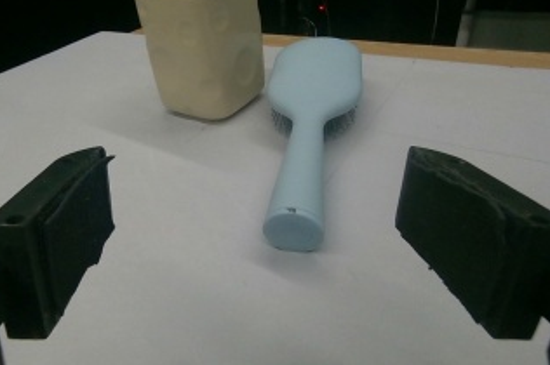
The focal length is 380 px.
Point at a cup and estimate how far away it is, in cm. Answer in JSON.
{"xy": [197, 9], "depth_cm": 26.4}
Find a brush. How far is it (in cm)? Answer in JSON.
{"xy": [315, 84], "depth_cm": 27.2}
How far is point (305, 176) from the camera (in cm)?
20.1
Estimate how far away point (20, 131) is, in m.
0.366
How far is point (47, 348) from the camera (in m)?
0.171
